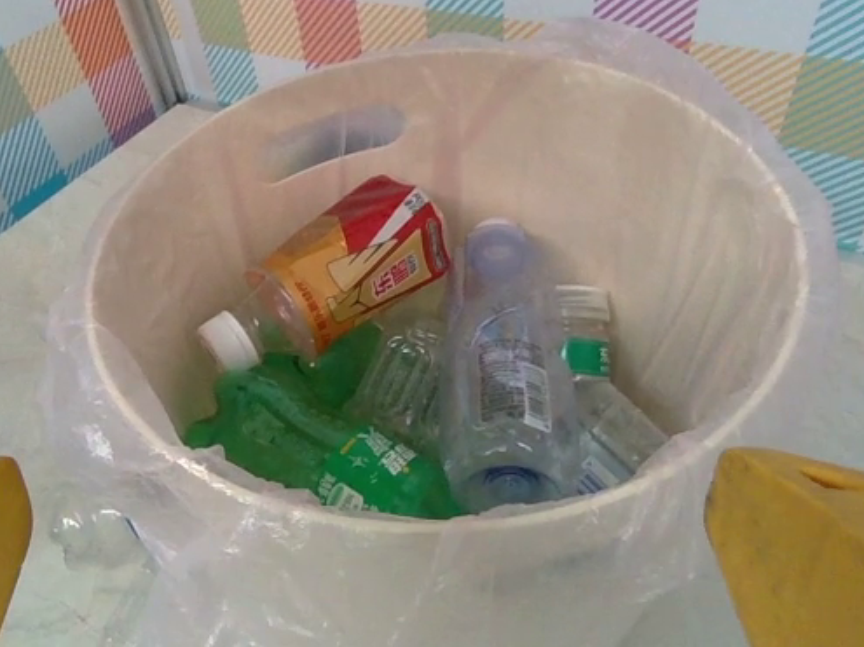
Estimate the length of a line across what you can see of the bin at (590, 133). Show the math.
Real span: about 24.9 cm
Opposite edges: (49, 334), (829, 334)
Span in pixels = 829 - 49 = 780 px
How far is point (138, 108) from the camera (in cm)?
100.4
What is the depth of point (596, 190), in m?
0.358
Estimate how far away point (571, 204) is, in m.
0.375
